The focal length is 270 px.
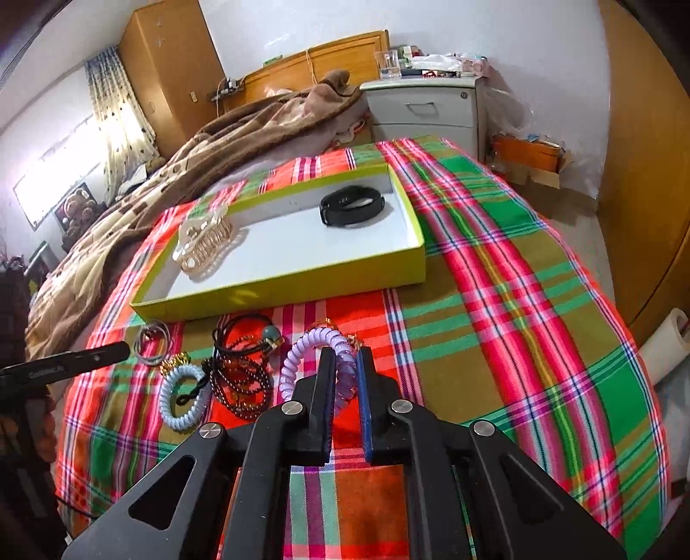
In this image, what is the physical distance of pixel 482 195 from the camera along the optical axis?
0.237m

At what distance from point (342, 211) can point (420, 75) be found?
0.866 m

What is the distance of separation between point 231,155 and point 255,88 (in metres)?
1.309

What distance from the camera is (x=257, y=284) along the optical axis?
17.8 centimetres

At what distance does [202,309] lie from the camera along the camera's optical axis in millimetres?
200

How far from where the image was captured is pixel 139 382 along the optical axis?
18.1 cm

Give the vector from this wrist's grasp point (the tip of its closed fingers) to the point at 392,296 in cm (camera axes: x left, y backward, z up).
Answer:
(-3.3, -5.5, 3.2)

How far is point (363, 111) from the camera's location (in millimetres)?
855

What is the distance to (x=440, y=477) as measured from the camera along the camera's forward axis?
4.7 cm

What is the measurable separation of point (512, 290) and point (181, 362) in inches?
10.31

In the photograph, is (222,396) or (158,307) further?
(158,307)

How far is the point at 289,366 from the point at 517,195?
0.272 metres

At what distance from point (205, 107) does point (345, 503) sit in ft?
7.639

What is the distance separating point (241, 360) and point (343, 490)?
10.8 cm

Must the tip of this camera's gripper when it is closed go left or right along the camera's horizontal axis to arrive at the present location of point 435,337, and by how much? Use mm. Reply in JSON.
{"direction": "right", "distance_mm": 56}

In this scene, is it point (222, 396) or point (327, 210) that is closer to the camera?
point (222, 396)

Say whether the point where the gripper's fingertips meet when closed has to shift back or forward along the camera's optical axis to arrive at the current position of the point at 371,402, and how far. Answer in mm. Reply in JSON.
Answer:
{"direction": "back", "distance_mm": 49}

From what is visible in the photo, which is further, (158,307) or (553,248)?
(158,307)

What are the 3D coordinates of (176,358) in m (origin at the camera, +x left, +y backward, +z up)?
(0.143, -0.190, -0.059)

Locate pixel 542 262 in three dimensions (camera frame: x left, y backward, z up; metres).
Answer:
(-0.158, -0.166, 0.021)

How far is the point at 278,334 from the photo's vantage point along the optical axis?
0.175 metres

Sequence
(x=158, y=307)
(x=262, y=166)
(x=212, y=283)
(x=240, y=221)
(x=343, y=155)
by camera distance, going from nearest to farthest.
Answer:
(x=158, y=307), (x=212, y=283), (x=240, y=221), (x=343, y=155), (x=262, y=166)

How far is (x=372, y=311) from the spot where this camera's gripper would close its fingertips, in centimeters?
5.8

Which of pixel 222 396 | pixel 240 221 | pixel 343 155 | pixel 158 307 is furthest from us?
pixel 343 155

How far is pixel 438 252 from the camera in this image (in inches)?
7.90

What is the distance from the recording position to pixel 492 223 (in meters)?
0.208

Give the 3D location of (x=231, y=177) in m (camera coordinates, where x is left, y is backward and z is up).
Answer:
(0.282, -0.586, 0.283)
